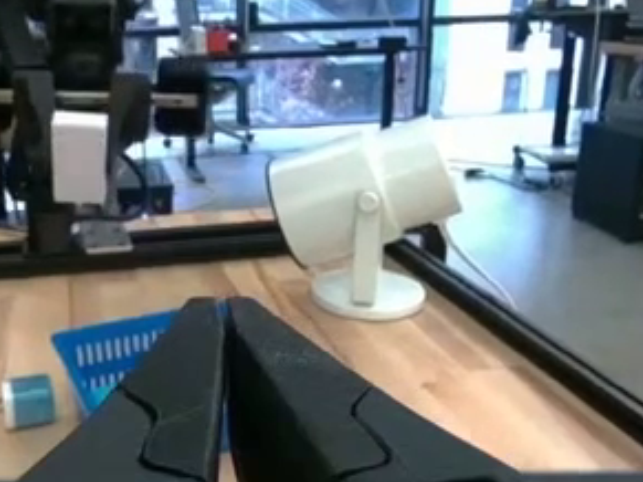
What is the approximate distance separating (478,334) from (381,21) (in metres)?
4.143

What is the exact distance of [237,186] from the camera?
3523 millimetres

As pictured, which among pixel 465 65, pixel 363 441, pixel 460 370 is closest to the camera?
pixel 363 441

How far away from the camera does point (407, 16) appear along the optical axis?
4.571m

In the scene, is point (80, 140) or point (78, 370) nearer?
point (80, 140)

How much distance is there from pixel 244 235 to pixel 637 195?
9.431 feet

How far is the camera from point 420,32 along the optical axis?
461.9 centimetres

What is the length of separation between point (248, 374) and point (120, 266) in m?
0.694

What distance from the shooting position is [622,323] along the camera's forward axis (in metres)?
2.639

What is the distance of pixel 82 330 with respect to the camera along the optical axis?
0.477 m

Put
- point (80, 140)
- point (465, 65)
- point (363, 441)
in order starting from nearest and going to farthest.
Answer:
point (363, 441) → point (80, 140) → point (465, 65)

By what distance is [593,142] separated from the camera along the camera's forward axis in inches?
139.15

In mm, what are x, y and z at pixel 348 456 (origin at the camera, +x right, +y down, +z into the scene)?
(2, 18, 64)

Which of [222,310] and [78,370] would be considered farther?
[78,370]

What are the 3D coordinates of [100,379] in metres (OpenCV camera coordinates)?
(-0.155, 0.098, 0.492)

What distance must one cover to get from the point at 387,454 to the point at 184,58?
19.45 inches

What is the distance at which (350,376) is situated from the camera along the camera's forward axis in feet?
0.266

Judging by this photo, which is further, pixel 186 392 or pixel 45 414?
pixel 45 414

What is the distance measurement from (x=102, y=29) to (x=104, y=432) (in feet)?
1.579

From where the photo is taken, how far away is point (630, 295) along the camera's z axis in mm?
2891

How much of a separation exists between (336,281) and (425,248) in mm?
137

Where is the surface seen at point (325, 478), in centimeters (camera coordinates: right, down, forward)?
(0.0, 2.0, 6.3)

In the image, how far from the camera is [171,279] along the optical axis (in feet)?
2.392
